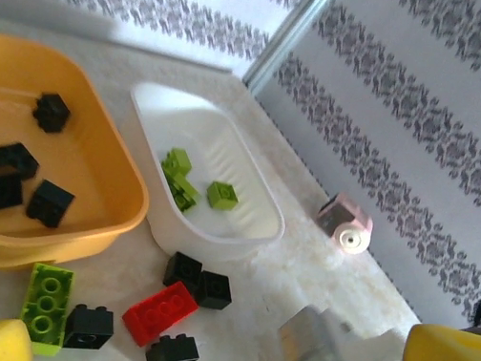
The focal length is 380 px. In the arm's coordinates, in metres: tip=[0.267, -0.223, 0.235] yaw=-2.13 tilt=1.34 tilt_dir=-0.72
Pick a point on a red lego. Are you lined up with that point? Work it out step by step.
Red lego: pixel (160, 312)
Where the gripper would land if it went straight down: below the image
Error right in the image ≈ 0.074 m
Error up in the image ≈ 0.135 m
Image right, in the arm's axes = (cos(yaw), sin(yaw)) = (cos(-2.13), sin(-2.13)) = (-0.531, -0.848)
Image up, in the arm's axes = (-sin(yaw), cos(yaw)) = (0.848, -0.531)
Move = error right · image right + error up · image up = 0.074 · (-0.531, -0.848) + 0.135 · (0.848, -0.531) = (0.075, -0.134) m
Target = tip + move = (0.267, -0.223) + (0.075, -0.134) = (0.342, -0.357) m
Distance to move = √(0.075² + (-0.134)²) = 0.154 m
Lined up (within 0.02 m)? 0.154 ≥ 0.02, so no
